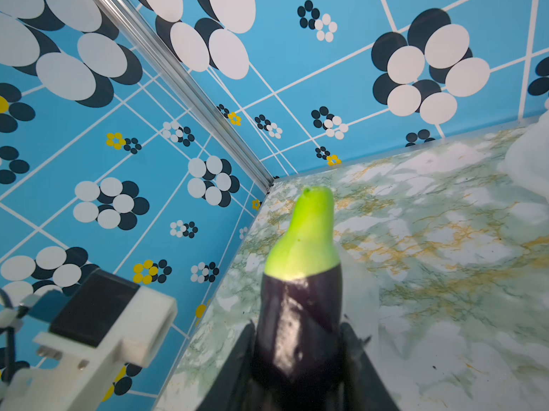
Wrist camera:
Which is farther out, the eggplant at (302, 289) or the surface at (530, 133)?

surface at (530, 133)

How far off is the surface at (66, 84) from whoever took this picture (millimetres)? Leave out the unit.

432

What distance separates the surface at (113, 153) from the camera (millimetres)? Leave out the unit.

477

